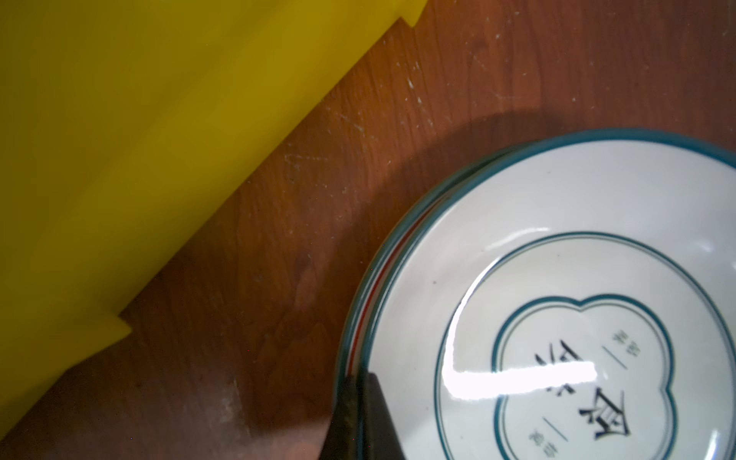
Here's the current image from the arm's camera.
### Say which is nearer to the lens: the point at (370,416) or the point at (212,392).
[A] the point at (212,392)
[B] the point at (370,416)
[B]

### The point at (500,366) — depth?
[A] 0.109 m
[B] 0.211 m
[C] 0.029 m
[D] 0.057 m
[A]

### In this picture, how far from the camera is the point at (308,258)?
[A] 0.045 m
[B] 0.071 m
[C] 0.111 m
[C]

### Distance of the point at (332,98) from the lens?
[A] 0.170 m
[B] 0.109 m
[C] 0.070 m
[B]

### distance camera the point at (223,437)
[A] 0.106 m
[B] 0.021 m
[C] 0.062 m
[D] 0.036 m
[A]

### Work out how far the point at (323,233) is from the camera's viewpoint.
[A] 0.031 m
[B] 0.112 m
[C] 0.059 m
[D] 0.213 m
[B]

